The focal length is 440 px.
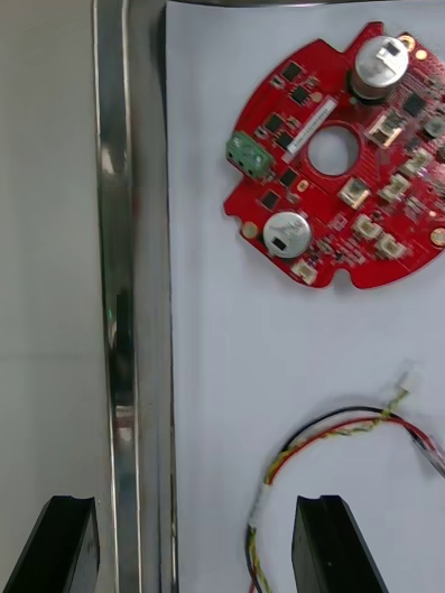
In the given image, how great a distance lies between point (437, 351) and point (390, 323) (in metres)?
0.024

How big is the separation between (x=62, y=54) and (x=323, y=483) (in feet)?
0.702

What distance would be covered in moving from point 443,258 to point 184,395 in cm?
12.1

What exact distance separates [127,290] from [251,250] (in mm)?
54

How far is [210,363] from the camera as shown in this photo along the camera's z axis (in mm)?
191

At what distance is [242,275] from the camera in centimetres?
18.2

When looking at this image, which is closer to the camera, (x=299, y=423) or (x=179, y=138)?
(x=179, y=138)

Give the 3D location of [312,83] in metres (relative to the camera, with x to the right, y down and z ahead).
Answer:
(0.033, -0.078, 0.162)

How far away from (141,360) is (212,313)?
0.037m

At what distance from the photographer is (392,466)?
0.666 ft

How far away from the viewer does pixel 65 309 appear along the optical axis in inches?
7.46

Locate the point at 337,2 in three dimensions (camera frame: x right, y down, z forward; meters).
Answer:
(0.041, -0.105, 0.159)

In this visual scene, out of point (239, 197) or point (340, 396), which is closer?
point (239, 197)

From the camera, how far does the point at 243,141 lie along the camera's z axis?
6.21 inches

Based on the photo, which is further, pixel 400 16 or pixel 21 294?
pixel 21 294

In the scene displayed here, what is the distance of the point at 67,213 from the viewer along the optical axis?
181 mm

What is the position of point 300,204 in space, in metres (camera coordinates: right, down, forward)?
(0.029, -0.035, 0.168)

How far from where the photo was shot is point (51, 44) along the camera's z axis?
16.7 cm

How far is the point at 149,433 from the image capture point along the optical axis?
18.0 cm

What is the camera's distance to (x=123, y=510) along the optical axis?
6.94 inches

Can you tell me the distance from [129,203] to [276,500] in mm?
150
